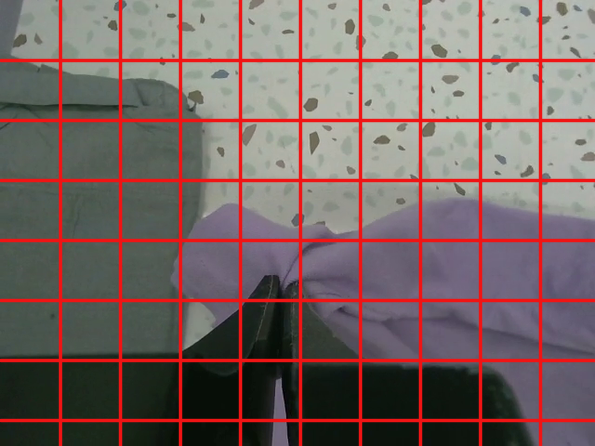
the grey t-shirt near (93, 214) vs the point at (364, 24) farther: the point at (364, 24)
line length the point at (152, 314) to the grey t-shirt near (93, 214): 11.8 cm
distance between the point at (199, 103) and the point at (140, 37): 10.6 cm
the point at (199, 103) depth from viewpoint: 40.7 cm
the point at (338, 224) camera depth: 39.7 cm
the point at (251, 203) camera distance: 39.5 cm
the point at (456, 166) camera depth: 41.5 cm
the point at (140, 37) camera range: 41.4 cm
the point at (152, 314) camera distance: 35.6 cm
